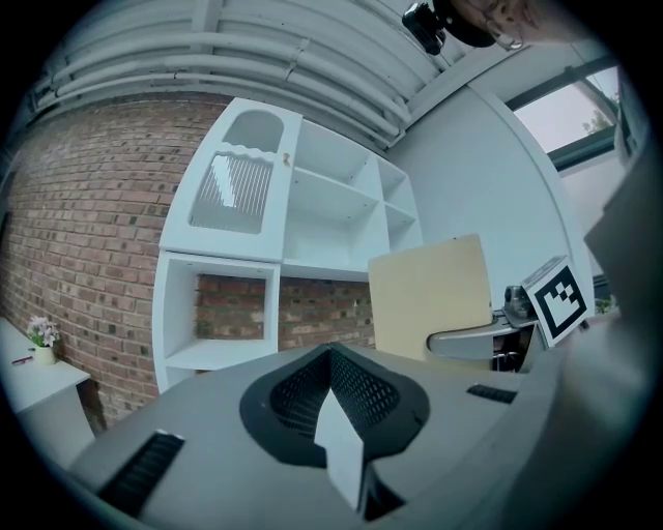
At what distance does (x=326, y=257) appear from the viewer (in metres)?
0.737

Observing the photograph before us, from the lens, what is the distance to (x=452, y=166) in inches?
32.68

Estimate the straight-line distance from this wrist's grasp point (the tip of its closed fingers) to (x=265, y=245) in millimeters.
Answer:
324

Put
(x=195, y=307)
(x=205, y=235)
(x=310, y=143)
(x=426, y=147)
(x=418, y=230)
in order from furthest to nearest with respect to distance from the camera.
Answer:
1. (x=426, y=147)
2. (x=418, y=230)
3. (x=310, y=143)
4. (x=195, y=307)
5. (x=205, y=235)

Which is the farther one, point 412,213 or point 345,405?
point 412,213

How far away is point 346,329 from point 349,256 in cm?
39.8

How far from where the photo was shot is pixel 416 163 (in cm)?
108.5

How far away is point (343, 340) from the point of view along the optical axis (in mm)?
790

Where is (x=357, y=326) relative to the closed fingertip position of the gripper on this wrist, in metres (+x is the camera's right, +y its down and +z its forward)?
(0.139, 0.296, 0.742)

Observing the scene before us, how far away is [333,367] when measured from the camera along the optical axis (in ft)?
0.316

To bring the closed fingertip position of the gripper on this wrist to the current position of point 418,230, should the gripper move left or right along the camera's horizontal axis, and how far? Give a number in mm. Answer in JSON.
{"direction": "right", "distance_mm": 454}

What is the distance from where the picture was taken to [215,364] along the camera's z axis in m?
0.273

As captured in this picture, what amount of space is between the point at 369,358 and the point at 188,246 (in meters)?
0.409

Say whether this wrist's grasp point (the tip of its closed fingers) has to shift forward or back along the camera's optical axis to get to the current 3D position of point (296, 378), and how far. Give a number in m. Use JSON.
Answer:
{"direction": "back", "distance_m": 0.042}

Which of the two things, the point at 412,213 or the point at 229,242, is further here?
the point at 412,213

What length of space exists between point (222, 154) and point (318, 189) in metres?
0.350

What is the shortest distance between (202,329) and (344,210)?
798 millimetres

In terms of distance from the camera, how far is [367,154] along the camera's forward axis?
71.1cm

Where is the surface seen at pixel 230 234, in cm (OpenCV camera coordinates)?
(-24.1, -7.4, 32.9)

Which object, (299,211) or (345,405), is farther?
(299,211)

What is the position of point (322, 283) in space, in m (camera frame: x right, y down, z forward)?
(-0.048, 0.089, 0.788)

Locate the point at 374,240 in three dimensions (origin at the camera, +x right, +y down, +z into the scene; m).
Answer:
(0.183, -0.108, 0.657)

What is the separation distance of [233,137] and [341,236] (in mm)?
620

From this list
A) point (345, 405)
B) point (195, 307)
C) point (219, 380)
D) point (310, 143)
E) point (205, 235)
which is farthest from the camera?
point (310, 143)

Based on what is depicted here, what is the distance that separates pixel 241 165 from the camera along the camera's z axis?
0.370 meters

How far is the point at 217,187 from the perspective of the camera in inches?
13.03

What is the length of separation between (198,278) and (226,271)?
221 millimetres
